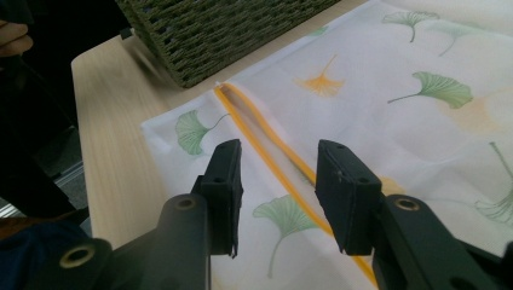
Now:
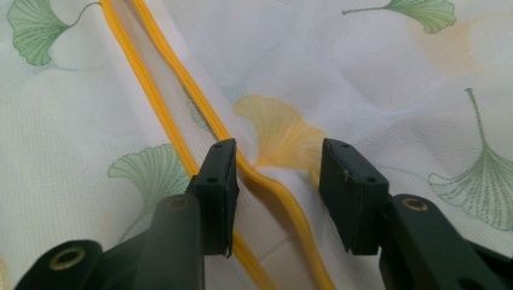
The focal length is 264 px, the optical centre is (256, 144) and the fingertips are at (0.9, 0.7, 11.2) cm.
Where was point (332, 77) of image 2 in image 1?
[389, 144]
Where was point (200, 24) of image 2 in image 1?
[294, 120]
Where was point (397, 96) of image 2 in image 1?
[438, 151]
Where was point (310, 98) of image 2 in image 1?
[376, 158]
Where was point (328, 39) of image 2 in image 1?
[381, 120]
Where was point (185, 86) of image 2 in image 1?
[291, 159]
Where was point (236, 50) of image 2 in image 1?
[320, 133]
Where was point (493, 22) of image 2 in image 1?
[502, 96]
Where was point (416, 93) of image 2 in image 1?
[453, 149]
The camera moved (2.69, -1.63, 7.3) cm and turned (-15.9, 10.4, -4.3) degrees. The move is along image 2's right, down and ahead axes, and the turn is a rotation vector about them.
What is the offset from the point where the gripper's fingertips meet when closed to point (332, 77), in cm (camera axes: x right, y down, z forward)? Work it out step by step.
Match in image 1: (389, 144)
Lens distortion: small
With the camera's turn undone = (389, 144) rotated by (15.9, -10.4, 4.3) degrees = (339, 79)
Parallax in x = 339 - 332 = 7 px, too small to triangulate
Depth by eye ≈ 12.9 cm
Right of the camera = (x - centre x) × depth / focal length = (332 - 256) × 12.9 / 264 = 3.7 cm
Down from the camera = (y - centre y) × depth / focal length = (77 - 144) × 12.9 / 264 = -3.3 cm
Offset = (right, down, depth) - fingertips = (3.7, -3.3, 12.9) - (0.9, 0.7, 11.2) = (2.8, -4.0, 1.7) cm
If I closed now, would that point be between the fingertips? no
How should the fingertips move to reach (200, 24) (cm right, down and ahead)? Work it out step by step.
Match in image 1: (294, 120)
Lens distortion: small
With the camera's turn undone = (294, 120) rotated by (15.9, -10.4, 4.3) degrees = (251, 44)
Parallax in x = 251 - 200 = 51 px
Pixels from centre = 251 - 256 = -5 px
Depth = (focal length × move right - pixels from centre × move ahead) / parallax = (264 × 2.69 - (-5) × 7.3) / 51 = (710.16 - (-36.5)) / 51 = 746.66 / 51 = 14.6 cm
Right of the camera = (x - centre x) × depth / focal length = (200 - 256) × 14.6 / 264 = -3.1 cm
Down from the camera = (y - centre y) × depth / focal length = (24 - 144) × 14.6 / 264 = -6.6 cm
Offset = (right, down, depth) - fingertips = (-3.1, -6.6, 14.6) - (0.9, 0.7, 11.2) = (-4.0, -7.3, 3.4) cm
If I closed now, would that point be between the fingertips? no
